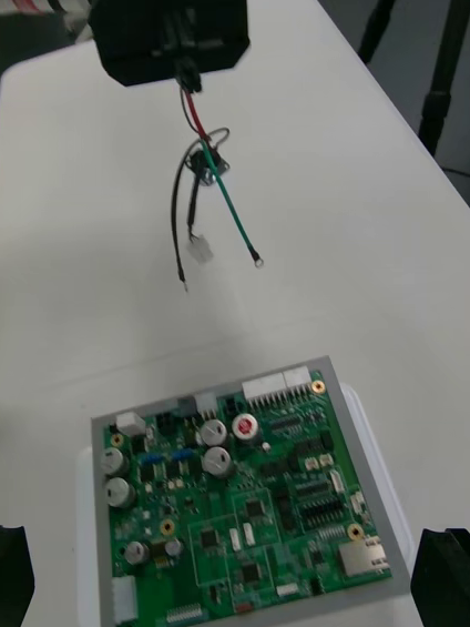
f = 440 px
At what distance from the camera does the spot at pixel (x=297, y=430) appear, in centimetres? Approx. 30.8 centimetres
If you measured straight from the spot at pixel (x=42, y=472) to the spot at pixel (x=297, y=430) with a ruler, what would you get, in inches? Approx. 13.0 inches
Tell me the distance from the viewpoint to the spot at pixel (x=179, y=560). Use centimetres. Approx. 27.6 centimetres
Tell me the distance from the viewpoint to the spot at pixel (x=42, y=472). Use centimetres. Approx. 48.1 centimetres
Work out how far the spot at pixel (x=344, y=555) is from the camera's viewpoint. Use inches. Approx. 10.2 inches
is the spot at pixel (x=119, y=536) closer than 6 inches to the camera No
